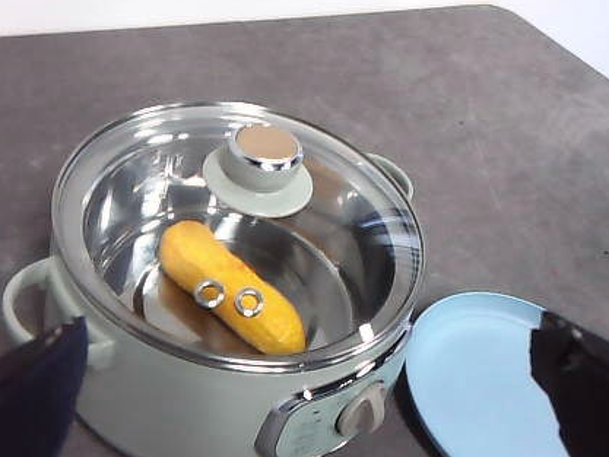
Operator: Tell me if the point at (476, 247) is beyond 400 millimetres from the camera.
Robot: Yes
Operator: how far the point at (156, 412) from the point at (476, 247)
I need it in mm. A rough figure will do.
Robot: 406 millimetres
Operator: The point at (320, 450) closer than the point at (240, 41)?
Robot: Yes
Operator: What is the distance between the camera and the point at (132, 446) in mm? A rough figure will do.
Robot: 416 millimetres
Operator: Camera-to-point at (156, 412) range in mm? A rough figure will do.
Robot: 385 millimetres
